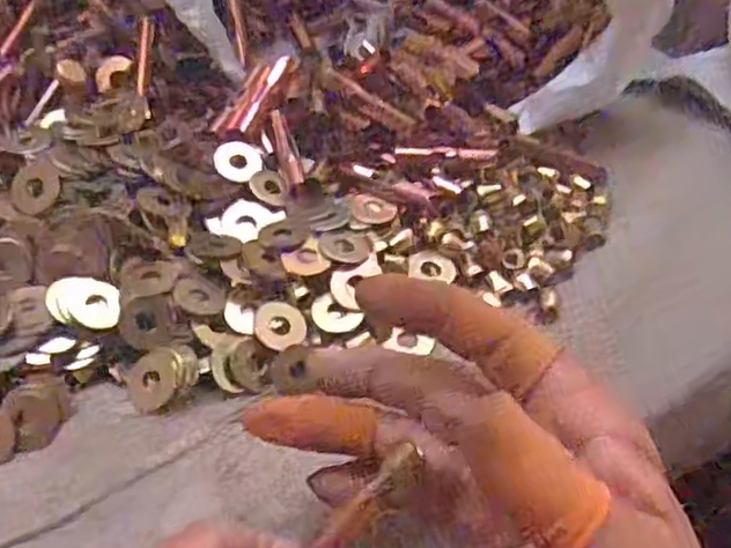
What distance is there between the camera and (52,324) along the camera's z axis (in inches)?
11.58

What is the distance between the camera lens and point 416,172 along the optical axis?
1.176ft

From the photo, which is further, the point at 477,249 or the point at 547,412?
the point at 477,249

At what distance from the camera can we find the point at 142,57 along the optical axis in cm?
37.2

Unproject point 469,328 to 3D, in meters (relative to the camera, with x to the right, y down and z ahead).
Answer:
(0.029, 0.015, 0.226)

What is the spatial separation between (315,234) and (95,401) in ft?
0.356

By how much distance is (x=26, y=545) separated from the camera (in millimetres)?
262

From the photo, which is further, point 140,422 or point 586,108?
point 586,108

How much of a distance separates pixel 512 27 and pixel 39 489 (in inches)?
11.33

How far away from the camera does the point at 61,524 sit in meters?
0.267

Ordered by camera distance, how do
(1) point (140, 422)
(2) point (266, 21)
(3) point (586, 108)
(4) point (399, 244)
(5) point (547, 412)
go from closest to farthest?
(5) point (547, 412) → (1) point (140, 422) → (4) point (399, 244) → (3) point (586, 108) → (2) point (266, 21)

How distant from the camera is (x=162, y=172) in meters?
0.336

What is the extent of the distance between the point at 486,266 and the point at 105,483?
17.3cm

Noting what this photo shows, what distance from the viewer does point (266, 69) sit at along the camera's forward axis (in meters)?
0.373

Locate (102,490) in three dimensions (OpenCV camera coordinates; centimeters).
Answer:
(-9.2, 7.5, 27.6)

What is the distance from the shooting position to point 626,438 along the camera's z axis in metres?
0.209

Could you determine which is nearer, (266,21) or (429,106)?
(429,106)

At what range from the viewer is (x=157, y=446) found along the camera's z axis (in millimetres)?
287

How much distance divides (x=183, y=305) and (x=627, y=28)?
225mm

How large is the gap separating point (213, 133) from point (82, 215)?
0.075m

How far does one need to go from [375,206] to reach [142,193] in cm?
9.9

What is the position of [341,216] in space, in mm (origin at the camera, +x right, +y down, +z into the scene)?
(-10, -25, 340)

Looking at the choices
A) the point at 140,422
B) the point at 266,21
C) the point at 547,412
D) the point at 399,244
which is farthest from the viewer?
the point at 266,21
